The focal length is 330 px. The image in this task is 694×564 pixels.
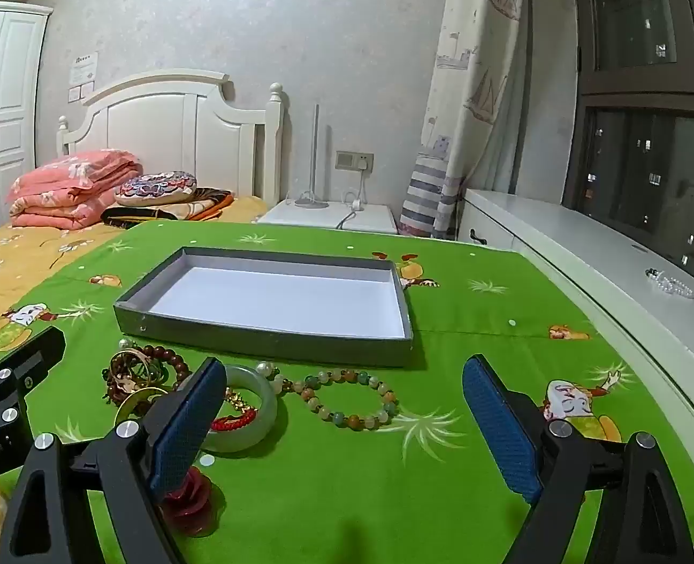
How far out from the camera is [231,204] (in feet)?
4.569

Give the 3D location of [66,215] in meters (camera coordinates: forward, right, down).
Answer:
(1.063, -1.258, -0.287)

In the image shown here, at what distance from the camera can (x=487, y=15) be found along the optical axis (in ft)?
2.243

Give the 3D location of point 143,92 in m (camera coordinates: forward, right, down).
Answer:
(1.299, -1.085, -1.004)

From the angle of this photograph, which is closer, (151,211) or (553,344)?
(553,344)

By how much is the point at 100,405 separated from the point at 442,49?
146.1cm

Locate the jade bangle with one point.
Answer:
(258,403)

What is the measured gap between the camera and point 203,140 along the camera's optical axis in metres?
1.431

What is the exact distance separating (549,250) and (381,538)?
535 mm

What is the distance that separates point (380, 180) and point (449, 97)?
554 mm

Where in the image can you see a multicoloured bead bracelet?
[349, 400]

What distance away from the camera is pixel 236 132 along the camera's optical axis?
1.413 m

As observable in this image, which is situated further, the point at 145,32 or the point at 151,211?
the point at 145,32

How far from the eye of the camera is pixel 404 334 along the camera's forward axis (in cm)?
30.8

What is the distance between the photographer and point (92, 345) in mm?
262

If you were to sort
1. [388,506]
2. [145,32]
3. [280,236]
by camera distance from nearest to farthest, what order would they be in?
[388,506] < [280,236] < [145,32]

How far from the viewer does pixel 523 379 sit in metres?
0.275

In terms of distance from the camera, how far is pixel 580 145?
2.851 ft

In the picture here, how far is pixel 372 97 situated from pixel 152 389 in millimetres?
1503
